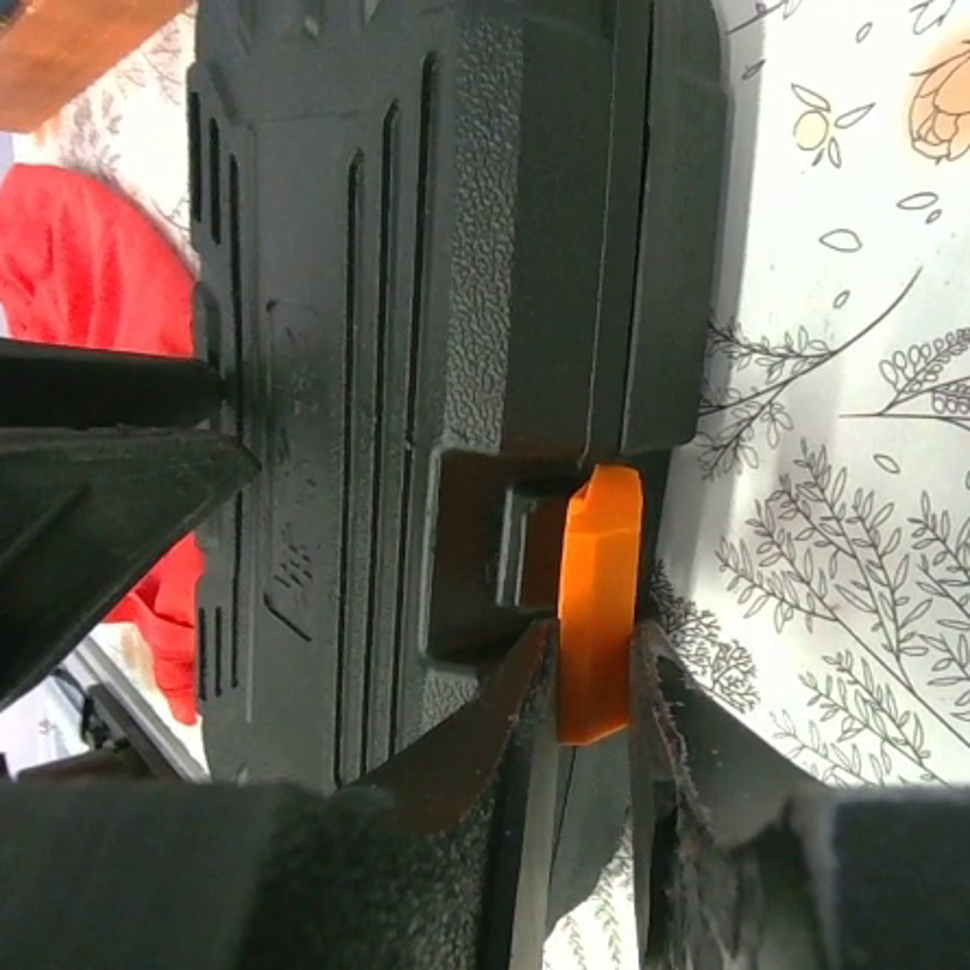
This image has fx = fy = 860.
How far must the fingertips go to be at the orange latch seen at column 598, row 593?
1.5 centimetres.
